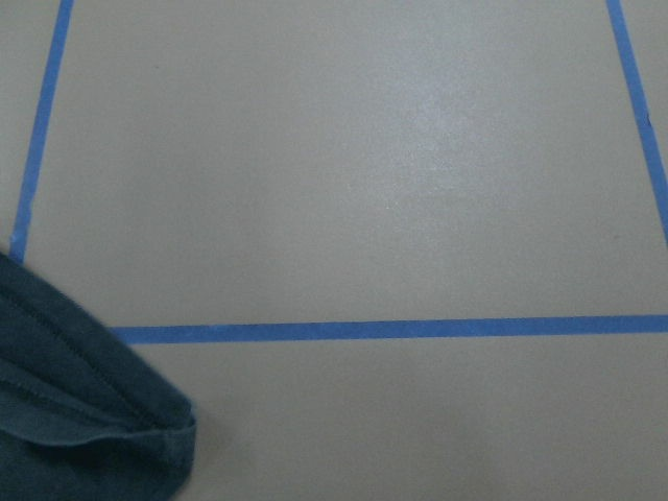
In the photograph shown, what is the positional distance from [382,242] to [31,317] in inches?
8.13

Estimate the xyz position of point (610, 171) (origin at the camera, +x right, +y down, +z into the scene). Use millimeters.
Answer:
(172, -48, 301)

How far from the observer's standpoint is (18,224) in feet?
0.979

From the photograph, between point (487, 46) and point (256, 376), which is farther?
point (487, 46)

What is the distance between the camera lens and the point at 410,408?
25.8 cm

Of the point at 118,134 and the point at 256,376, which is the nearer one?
the point at 256,376

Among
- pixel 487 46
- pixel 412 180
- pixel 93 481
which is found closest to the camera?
pixel 93 481

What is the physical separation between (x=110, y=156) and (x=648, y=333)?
0.341 metres

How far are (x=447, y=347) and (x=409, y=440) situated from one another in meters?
0.054

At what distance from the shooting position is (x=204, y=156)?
312 mm

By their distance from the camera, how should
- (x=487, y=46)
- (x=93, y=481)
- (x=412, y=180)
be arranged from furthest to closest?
1. (x=487, y=46)
2. (x=412, y=180)
3. (x=93, y=481)

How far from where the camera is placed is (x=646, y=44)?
1.089ft

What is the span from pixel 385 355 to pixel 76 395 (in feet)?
0.559

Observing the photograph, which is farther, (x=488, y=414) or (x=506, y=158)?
(x=506, y=158)

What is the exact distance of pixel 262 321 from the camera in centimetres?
27.5

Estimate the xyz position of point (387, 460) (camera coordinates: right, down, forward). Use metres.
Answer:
(0.027, 0.110, 0.250)

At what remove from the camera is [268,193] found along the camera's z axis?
302 mm

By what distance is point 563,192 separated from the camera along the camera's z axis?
297 mm

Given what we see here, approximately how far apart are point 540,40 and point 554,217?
13.4 cm

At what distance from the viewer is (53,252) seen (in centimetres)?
29.2

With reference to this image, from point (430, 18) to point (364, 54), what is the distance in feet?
0.186

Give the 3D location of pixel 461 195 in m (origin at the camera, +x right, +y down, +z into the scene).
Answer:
(0.078, -0.033, 0.298)

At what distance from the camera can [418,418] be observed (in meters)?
0.257
